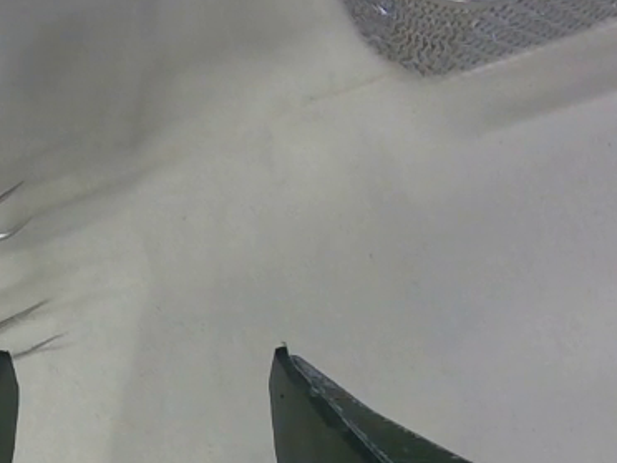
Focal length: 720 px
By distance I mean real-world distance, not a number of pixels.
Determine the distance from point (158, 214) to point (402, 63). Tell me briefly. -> Straight line: 4.2 in.
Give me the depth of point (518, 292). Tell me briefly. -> I'd estimate 10.8 in.
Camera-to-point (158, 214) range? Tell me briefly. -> I'd estimate 10.4 in.
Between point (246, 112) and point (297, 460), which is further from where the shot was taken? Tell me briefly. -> Point (246, 112) is further away.
